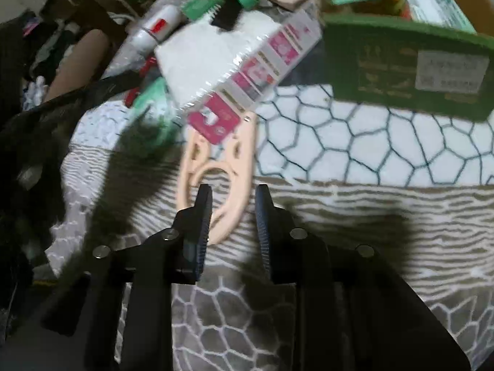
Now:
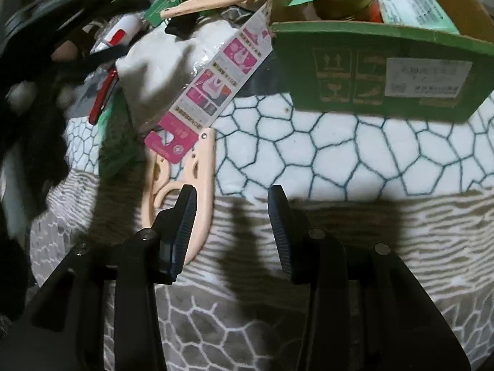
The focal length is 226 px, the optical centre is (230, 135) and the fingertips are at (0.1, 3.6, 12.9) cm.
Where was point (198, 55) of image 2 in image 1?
[241, 46]
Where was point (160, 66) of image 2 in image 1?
[203, 54]
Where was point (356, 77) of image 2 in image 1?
[391, 68]
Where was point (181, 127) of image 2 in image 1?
[225, 109]
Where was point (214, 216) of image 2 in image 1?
[251, 195]
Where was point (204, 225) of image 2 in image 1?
[242, 204]
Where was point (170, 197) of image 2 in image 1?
[208, 177]
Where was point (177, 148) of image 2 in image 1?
[219, 129]
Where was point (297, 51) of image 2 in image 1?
[342, 41]
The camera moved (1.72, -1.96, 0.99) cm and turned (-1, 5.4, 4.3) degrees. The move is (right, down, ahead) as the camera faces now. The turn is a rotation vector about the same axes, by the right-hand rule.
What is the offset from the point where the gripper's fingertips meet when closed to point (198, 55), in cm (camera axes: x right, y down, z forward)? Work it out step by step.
In image 1: (241, 46)
Lens distortion: too large to triangulate
Depth by eye ≈ 23.0 cm
Right of the camera ≈ -3.5 cm
Down from the camera ≈ -8.5 cm
Offset = (right, down, depth) - fingertips = (-3.5, -8.5, 23.0) - (0.1, 3.6, 12.9) = (-3.6, -12.1, 10.1) cm
Between the fingers? no
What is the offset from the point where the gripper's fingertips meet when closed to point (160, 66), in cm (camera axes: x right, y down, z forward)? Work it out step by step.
In image 1: (203, 54)
Lens distortion: too large to triangulate
Depth by eye ≈ 25.6 cm
Right of the camera ≈ -8.5 cm
Down from the camera ≈ -8.3 cm
Offset = (right, down, depth) - fingertips = (-8.5, -8.3, 25.6) - (0.1, 3.6, 12.9) = (-8.6, -11.9, 12.7) cm
Between the fingers? no
